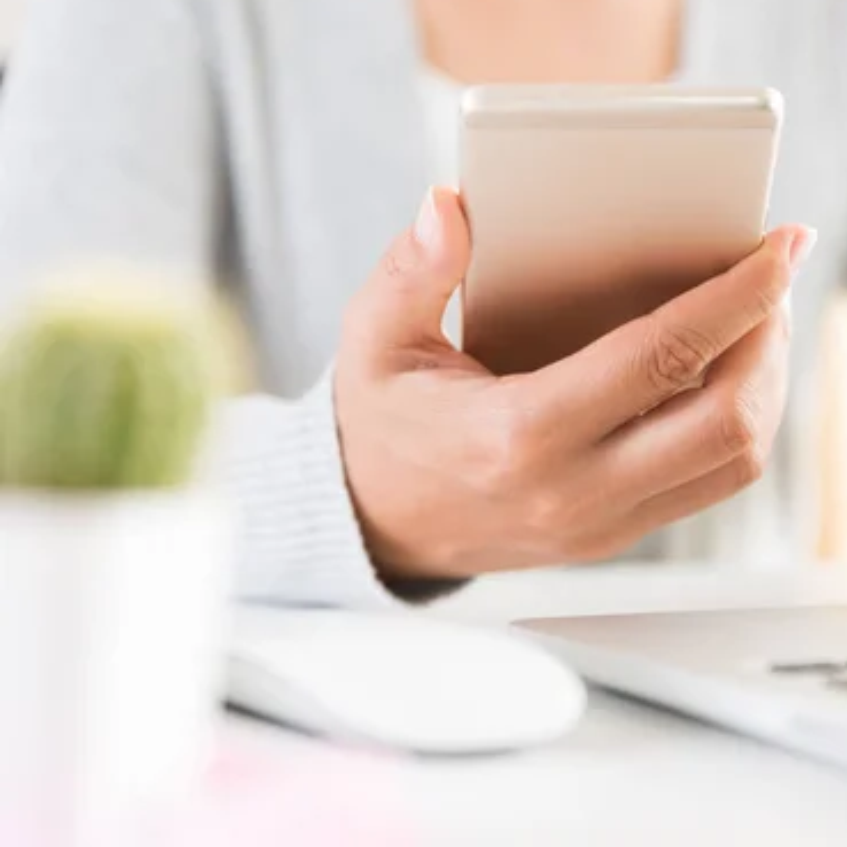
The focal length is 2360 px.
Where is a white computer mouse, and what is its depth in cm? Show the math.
Location: (398, 680)
Edges: (232, 657), (581, 703)
Size in the image = √((581 - 232)² + (703 - 657)²) = 352 px
Actual size ≈ 8.3 cm
Distance = focal length × actual size / size in the image = 2360 × 8.3 / 352 = 55.6 cm
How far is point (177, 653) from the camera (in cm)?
47.6
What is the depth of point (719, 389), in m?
0.703
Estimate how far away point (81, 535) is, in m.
0.457
